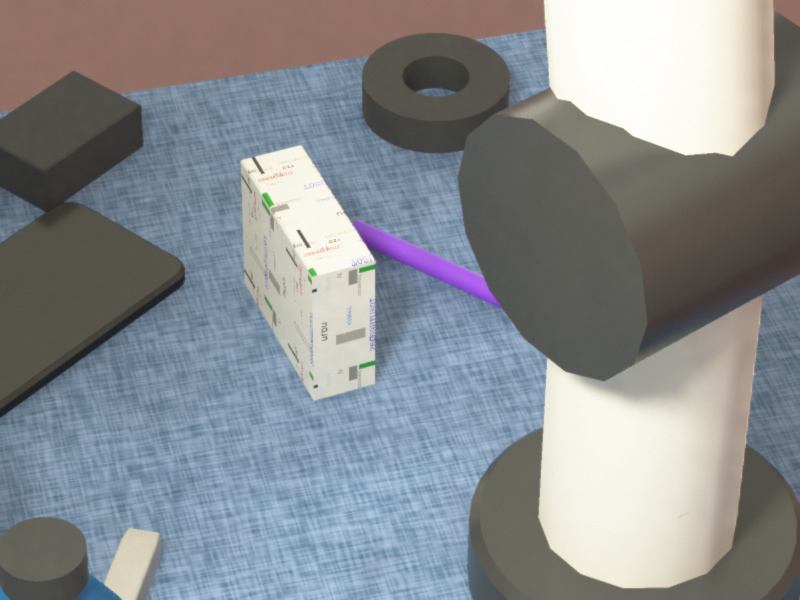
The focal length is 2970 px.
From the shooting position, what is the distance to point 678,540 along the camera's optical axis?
3.649 feet

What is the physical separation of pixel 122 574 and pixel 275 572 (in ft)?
0.20

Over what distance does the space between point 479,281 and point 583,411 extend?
0.747ft

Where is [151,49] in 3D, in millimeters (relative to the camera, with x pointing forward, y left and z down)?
(2559, 214, -216)

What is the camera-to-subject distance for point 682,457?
3.553 ft

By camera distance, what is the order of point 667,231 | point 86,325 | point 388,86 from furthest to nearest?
point 388,86, point 86,325, point 667,231

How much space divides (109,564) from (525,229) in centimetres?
25.6

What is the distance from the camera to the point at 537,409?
4.112 feet

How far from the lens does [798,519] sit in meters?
1.16

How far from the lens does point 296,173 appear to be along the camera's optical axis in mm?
1260

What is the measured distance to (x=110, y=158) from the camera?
137.0cm

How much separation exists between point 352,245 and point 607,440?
0.610 feet

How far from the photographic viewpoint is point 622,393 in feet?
3.49

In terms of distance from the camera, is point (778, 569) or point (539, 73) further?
point (539, 73)

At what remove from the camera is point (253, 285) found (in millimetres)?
1300

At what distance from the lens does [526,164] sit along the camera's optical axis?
101.3cm

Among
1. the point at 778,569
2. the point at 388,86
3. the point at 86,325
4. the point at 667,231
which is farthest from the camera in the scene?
the point at 388,86

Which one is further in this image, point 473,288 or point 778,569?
point 473,288

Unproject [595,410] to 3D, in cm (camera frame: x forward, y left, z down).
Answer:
(107.6, -7.1, 4.0)

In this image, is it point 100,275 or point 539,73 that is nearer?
point 100,275

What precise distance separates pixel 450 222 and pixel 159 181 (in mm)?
137

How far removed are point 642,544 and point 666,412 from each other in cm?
6.8

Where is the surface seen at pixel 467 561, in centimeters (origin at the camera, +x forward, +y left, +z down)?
(117.4, -2.7, 10.3)
